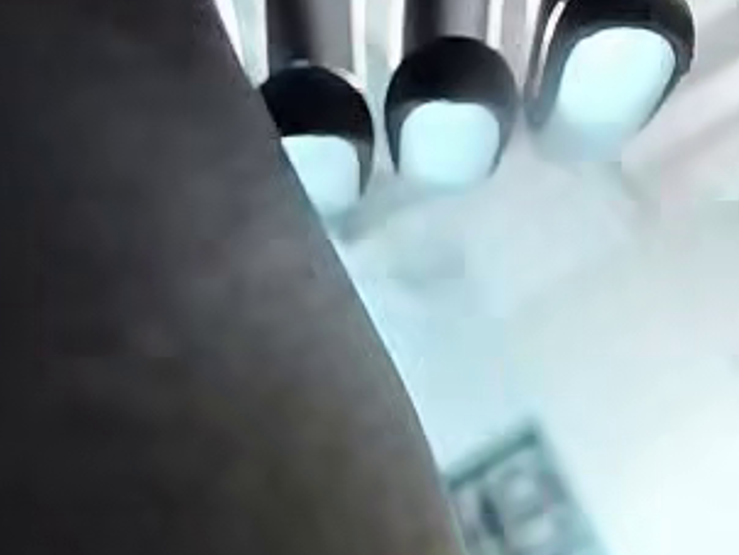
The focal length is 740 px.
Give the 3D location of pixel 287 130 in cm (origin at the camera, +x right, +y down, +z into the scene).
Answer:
(-1.2, -2.3, 11.2)

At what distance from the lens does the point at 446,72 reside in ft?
0.372

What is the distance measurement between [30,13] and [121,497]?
0.100ft

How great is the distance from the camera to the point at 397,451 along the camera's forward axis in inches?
2.45

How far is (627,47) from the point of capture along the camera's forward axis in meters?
0.104

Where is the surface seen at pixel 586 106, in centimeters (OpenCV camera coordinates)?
(3.4, -2.6, 11.4)

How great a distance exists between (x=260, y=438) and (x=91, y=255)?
1.7 centimetres

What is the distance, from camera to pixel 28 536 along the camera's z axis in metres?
0.046

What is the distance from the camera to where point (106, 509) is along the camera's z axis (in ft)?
0.150

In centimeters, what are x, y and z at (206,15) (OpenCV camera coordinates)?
(-1.4, -2.2, 6.1)

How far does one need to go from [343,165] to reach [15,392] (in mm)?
80

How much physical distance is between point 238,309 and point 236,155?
0.041ft

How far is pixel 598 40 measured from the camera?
0.342ft

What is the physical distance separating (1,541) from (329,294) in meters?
0.029

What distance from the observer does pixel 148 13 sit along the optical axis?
0.171 feet

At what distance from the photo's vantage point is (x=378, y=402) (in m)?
0.062

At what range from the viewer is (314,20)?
4.28 inches

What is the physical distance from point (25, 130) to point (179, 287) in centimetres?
1.3
